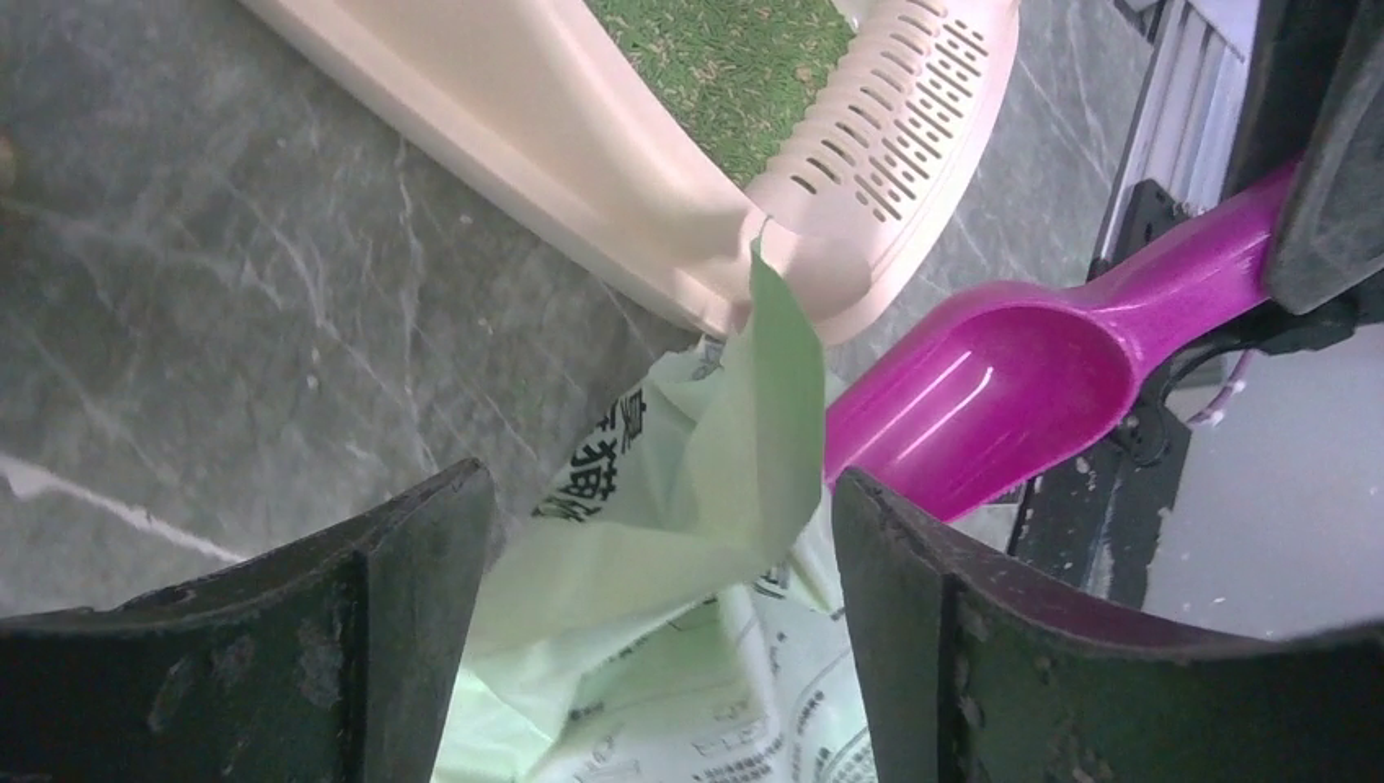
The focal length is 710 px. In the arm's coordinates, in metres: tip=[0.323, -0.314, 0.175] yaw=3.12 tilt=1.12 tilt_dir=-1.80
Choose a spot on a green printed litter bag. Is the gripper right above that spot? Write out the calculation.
Green printed litter bag: pixel (660, 667)
Where the gripper would land: (519, 502)
Offset right in the picture ≈ 0.035 m
Offset up in the picture ≈ -0.056 m
Picture right, in the arm's axes = (cos(yaw), sin(yaw)) = (cos(3.12), sin(3.12)) = (-1.000, 0.022)
Picture up, in the arm's axes = (-sin(yaw), cos(yaw)) = (-0.022, -1.000)
Move = offset right × picture right + offset up × picture up = 0.035 × (-1.000, 0.022) + (-0.056) × (-0.022, -1.000) = (-0.034, 0.057) m
Goal = tip + move = (0.323, -0.314) + (-0.034, 0.057) = (0.289, -0.257) m
Length of the move = √((-0.034)² + 0.057²) = 0.066 m
Lined up (within 0.02 m)? 0.066 ≥ 0.02, so no
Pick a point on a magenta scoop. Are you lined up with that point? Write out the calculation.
Magenta scoop: pixel (1015, 371)
Where the gripper would land: (519, 502)
Offset right in the picture ≈ 0.111 m
Offset up in the picture ≈ 0.035 m
Picture right, in the arm's axes = (cos(yaw), sin(yaw)) = (cos(3.12), sin(3.12)) = (-1.000, 0.022)
Picture up, in the arm's axes = (-sin(yaw), cos(yaw)) = (-0.022, -1.000)
Move = offset right × picture right + offset up × picture up = 0.111 × (-1.000, 0.022) + 0.035 × (-0.022, -1.000) = (-0.112, -0.033) m
Goal = tip + move = (0.323, -0.314) + (-0.112, -0.033) = (0.211, -0.347) m
Length of the move = √((-0.112)² + (-0.033)²) = 0.117 m
Lined up (within 0.02 m)? 0.117 ≥ 0.02, so no
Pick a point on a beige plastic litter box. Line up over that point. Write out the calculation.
Beige plastic litter box: pixel (501, 80)
Where the gripper would land: (519, 502)
Offset right in the picture ≈ -0.031 m
Offset up in the picture ≈ 0.126 m
Picture right, in the arm's axes = (cos(yaw), sin(yaw)) = (cos(3.12), sin(3.12)) = (-1.000, 0.022)
Picture up, in the arm's axes = (-sin(yaw), cos(yaw)) = (-0.022, -1.000)
Move = offset right × picture right + offset up × picture up = -0.031 × (-1.000, 0.022) + 0.126 × (-0.022, -1.000) = (0.028, -0.127) m
Goal = tip + move = (0.323, -0.314) + (0.028, -0.127) = (0.351, -0.441) m
Length of the move = √(0.028² + (-0.127)²) = 0.130 m
Lined up before the move (within 0.02 m)? 0.130 ≥ 0.02, so no
